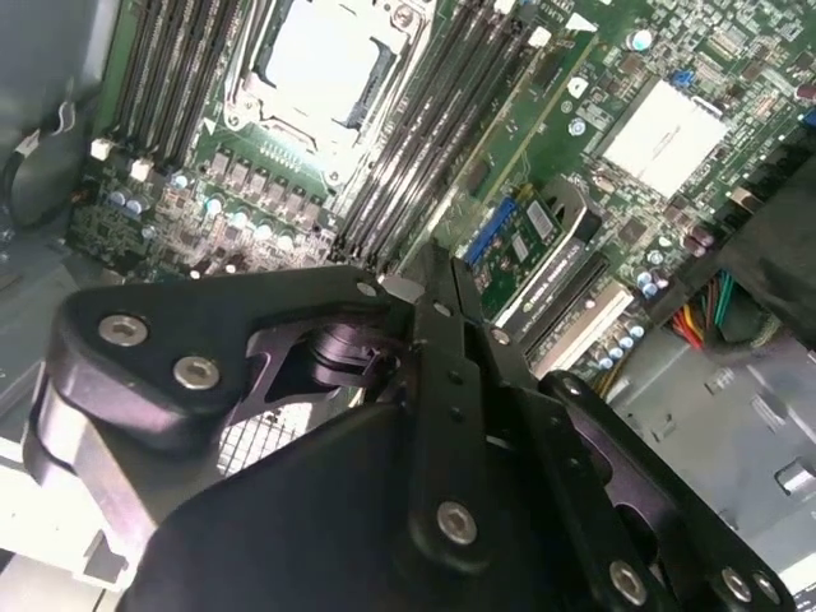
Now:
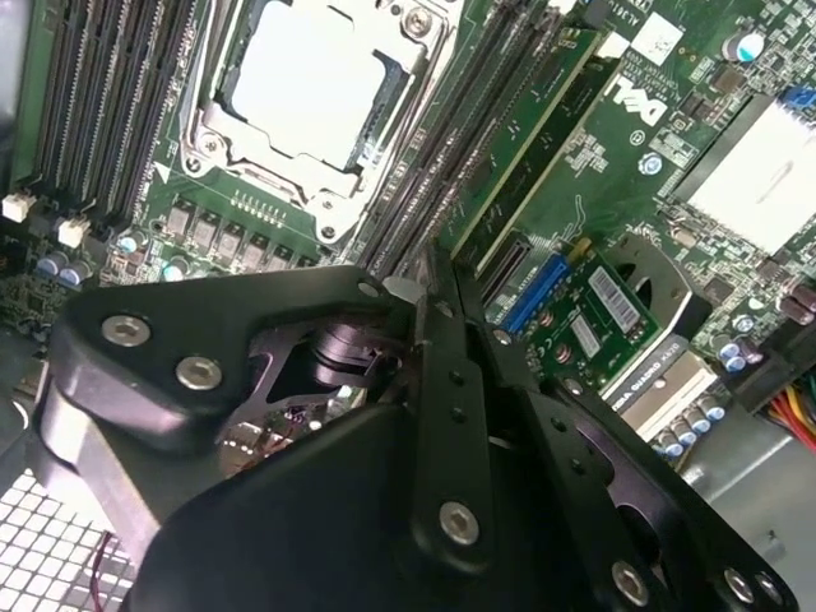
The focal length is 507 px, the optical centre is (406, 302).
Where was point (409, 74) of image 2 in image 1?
[397, 55]
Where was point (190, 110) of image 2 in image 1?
[234, 78]
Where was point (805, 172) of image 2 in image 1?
[688, 135]
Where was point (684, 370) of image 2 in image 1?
[608, 293]
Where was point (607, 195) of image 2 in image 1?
[546, 151]
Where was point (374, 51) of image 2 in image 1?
[370, 37]
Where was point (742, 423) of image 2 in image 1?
[657, 339]
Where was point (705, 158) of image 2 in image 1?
[617, 123]
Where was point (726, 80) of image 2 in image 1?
[628, 64]
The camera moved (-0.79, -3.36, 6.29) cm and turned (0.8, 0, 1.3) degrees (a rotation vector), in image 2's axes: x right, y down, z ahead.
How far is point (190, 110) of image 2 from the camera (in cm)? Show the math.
Match in image 1: (234, 78)
Lens distortion: small
With the camera's turn undone = (234, 78) rotated by (-0.8, 0, -1.3) degrees = (230, 90)
Parallax in x = 230 - 190 = 40 px
Pixels from centre = 230 - 406 = -176 px
Depth = (focal length * move right - pixels from centre * move ahead) / parallax = (507 * (-0.79) - (-176) * 6.29) / 40 = (-400.53 - (-1107.04)) / 40 = 706.51 / 40 = 17.7 cm
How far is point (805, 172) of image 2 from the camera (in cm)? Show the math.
Match in image 1: (688, 135)
Lens distortion: small
With the camera's turn undone = (688, 135) rotated by (-0.8, 0, -1.3) degrees = (683, 136)
Parallax in x = 683 - 805 = -122 px
Pixels from centre = 683 - 406 = 277 px
Depth = (focal length * move right - pixels from centre * move ahead) / parallax = (507 * (-0.79) - 277 * 6.29) / (-122) = (-400.53 - 1742.33) / (-122) = -2142.86 / (-122) = 17.6 cm
